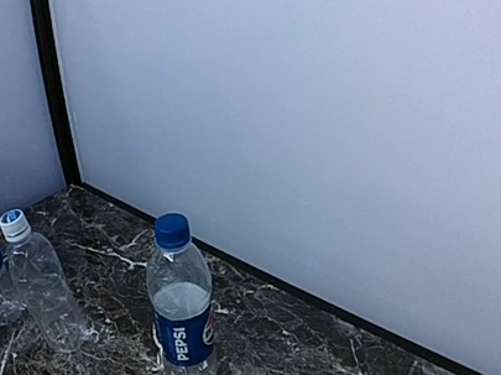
As the crow flies, the label at x=188, y=338 to the bottle at x=177, y=276 is 0.08 m.
To fit around the blue-topped cap at x=171, y=227, the fingers should spread 0.03 m.
The camera is separated from the label at x=188, y=338 by 0.41 m.
